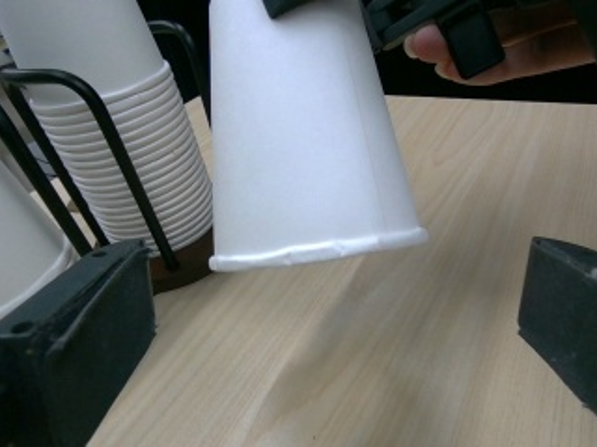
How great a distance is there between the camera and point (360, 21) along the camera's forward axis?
0.131m

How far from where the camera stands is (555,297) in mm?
79

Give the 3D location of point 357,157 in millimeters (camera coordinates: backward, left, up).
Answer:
(-117, -17, 19)

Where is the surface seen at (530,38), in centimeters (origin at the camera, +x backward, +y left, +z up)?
(-16.2, -9.5, 7.6)

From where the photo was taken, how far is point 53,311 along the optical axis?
0.203 feet

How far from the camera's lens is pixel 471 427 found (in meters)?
0.151

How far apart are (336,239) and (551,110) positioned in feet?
1.050

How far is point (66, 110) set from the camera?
0.194 meters

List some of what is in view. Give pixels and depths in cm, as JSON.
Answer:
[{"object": "cup", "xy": [310, 140], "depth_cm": 11.6}]

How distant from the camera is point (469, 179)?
27.8 centimetres

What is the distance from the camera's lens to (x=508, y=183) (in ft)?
0.876

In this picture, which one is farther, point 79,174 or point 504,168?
point 504,168

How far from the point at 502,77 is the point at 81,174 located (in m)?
0.213

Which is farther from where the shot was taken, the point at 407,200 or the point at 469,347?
the point at 469,347

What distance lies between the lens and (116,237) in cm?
24.5

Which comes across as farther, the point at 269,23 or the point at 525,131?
the point at 525,131

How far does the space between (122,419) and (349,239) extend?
142 mm

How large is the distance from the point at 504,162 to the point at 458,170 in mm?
34
